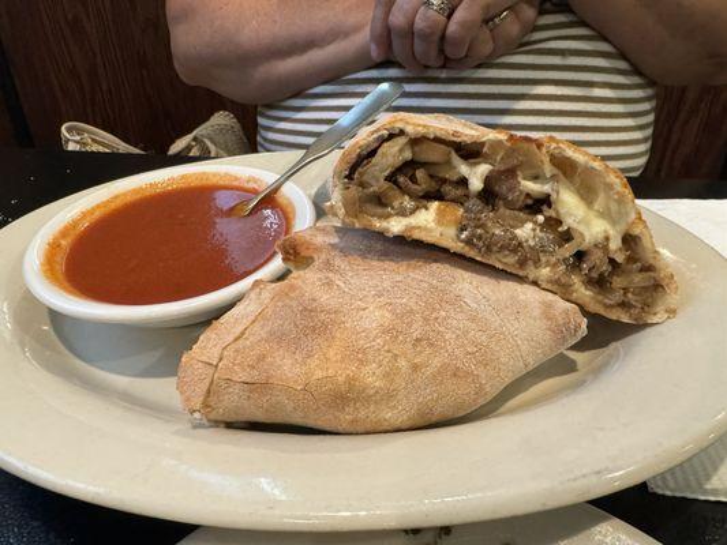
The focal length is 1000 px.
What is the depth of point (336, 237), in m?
0.419
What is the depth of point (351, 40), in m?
0.590
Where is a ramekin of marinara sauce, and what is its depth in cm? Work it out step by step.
Position in the image: (168, 240)
Opposite edges: (42, 267), (293, 213)
Apparent size = sqrt((293 - 42)^2 + (267 - 213)^2) = 257 px
Actual size ≈ 11.6 cm
Depth = focal length * actual size / apparent size = 1000 * 11.6 / 257 = 45.1 cm
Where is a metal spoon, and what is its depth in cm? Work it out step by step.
Position in the image: (330, 139)
Opposite edges: (231, 214), (398, 83)
Apparent size = sqrt((398 - 231)^2 + (214 - 83)^2) = 212 px
Actual size ≈ 11.0 cm
Depth = focal length * actual size / apparent size = 1000 * 11.0 / 212 = 51.9 cm
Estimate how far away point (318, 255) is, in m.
0.407
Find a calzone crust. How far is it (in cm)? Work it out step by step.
Position in the image: (371, 338)
Opposite edges: (180, 365), (579, 311)
Apparent size = sqrt((579 - 180)^2 + (365 - 311)^2) = 403 px
Actual size ≈ 14.7 cm
Depth = focal length * actual size / apparent size = 1000 * 14.7 / 403 = 36.5 cm
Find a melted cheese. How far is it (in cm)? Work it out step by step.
Position in the image: (579, 213)
Opposite edges: (521, 177), (619, 241)
Apparent size = sqrt((619 - 521)^2 + (241 - 177)^2) = 117 px
Actual size ≈ 4.7 cm
Depth = focal length * actual size / apparent size = 1000 * 4.7 / 117 = 40.2 cm
